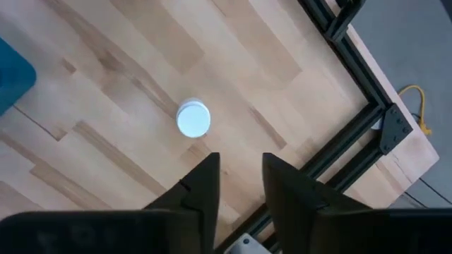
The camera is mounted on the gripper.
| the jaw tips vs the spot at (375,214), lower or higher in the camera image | higher |
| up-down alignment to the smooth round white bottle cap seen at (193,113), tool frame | 2.0 centimeters down |
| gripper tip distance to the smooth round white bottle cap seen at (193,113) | 14.8 centimeters |
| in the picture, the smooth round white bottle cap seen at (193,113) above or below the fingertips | above |
